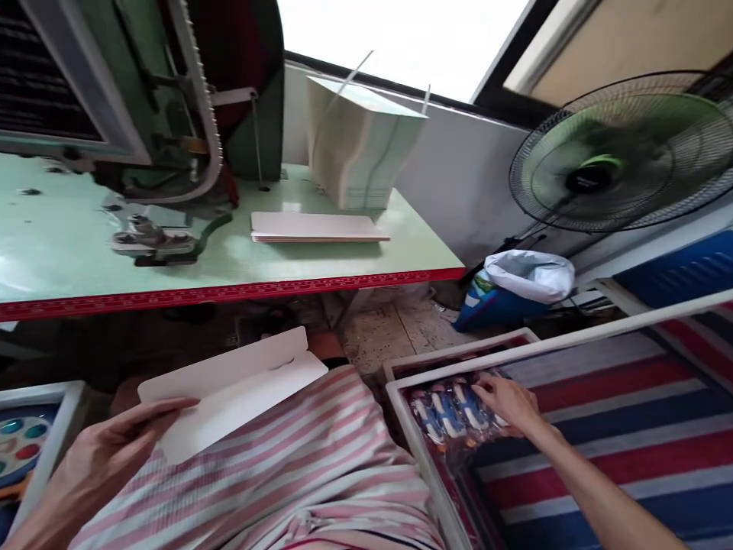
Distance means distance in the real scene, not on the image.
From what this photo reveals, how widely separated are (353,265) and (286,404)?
37.7 cm

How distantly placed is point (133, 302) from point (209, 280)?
9.1 centimetres

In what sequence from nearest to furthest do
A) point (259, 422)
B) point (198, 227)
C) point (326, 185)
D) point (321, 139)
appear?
point (198, 227) < point (259, 422) < point (321, 139) < point (326, 185)

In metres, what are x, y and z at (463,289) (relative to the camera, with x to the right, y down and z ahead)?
(0.547, 0.109, 1.359)

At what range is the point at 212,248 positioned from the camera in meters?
0.376

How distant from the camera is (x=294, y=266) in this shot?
1.285 feet

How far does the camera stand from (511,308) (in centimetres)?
120.6

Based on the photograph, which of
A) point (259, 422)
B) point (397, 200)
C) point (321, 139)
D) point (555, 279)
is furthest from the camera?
point (555, 279)

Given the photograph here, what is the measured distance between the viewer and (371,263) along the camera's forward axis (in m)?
0.446

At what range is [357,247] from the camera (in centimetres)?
47.2

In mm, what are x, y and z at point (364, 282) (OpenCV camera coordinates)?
(-4, 17, 425)

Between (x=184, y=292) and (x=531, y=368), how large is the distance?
3.401ft

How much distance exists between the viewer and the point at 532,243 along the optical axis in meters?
1.522

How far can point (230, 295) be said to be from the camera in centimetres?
34.8

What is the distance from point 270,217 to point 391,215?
280mm

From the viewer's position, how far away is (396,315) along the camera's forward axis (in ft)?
4.255

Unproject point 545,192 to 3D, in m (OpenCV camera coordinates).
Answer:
(0.585, -0.361, 0.785)

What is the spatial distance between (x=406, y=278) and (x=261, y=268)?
0.256m

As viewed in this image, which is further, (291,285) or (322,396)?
(322,396)

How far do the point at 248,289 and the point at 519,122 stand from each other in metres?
1.201

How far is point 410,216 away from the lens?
0.606 metres

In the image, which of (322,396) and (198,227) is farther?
(322,396)

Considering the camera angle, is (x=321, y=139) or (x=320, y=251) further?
(x=321, y=139)
